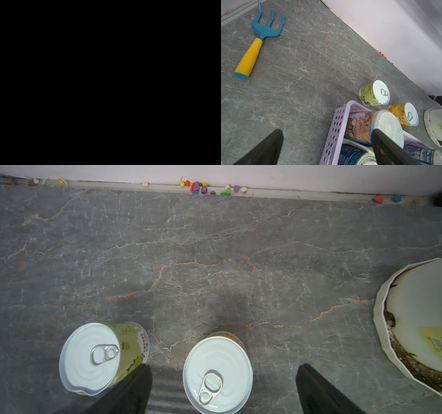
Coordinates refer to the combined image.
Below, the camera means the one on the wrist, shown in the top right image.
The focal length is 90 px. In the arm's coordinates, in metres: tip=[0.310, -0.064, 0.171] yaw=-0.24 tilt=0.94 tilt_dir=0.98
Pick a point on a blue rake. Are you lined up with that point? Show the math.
Blue rake: at (256, 43)
Where the gripper would land, going straight down: (298, 126)
Offset right in the picture ≈ -0.125 m
Offset up in the picture ≈ 0.183 m
Picture right, in the arm's axes = (cos(yaw), sin(yaw)) = (cos(-0.24), sin(-0.24)) = (0.971, -0.238)
Picture up, in the arm's axes = (-sin(yaw), cos(yaw)) = (0.238, 0.971)
Move = offset right · picture right + offset up · picture up = -0.125 · (0.971, -0.238) + 0.183 · (0.238, 0.971) = (-0.078, 0.207) m
Goal = tip + move = (0.310, -0.064) + (-0.078, 0.207) = (0.232, 0.143) m
Distance to move = √((-0.078)² + 0.207²) = 0.221 m
Lined up (within 0.02 m)? 0.221 ≥ 0.02, so no
